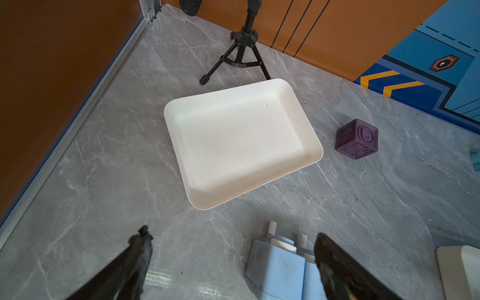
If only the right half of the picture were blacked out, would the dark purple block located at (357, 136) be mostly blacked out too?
yes
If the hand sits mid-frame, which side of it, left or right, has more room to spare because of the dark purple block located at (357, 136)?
left
